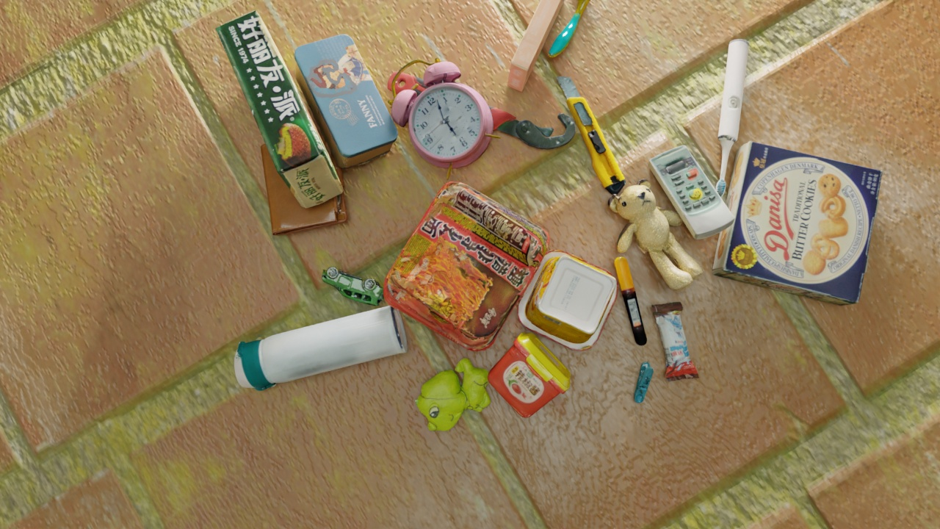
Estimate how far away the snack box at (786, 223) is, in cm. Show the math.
Edges: (727, 201), (871, 234)
Real span across the line of sight ≈ 19.6 cm
Apparent span = √((871 - 727)² + (234 - 201)²) = 148 px
Focal length ≈ 670 px
Distance from the camera = focal length × real span / apparent span = 670 × 19.6 / 148 = 88.7 cm
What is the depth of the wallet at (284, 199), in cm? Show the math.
Edges: (264, 144), (277, 234)
Real span across the line of sight ≈ 12.6 cm
Apparent span = √((277 - 264)² + (234 - 144)²) = 91 px
Distance from the camera = focal length × real span / apparent span = 670 × 12.6 / 91 = 92.8 cm
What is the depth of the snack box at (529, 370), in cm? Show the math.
Edges: (515, 339), (566, 390)
Real span across the line of sight ≈ 9.5 cm
Apparent span = √((566 - 515)² + (390 - 339)²) = 72 px
Distance from the camera = focal length × real span / apparent span = 670 × 9.5 / 72 = 88.4 cm
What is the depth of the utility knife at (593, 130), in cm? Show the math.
Edges: (561, 76), (618, 193)
Real span across the line of sight ≈ 18.2 cm
Apparent span = √((618 - 561)² + (193 - 76)²) = 130 px
Distance from the camera = focal length × real span / apparent span = 670 × 18.2 / 130 = 93.8 cm
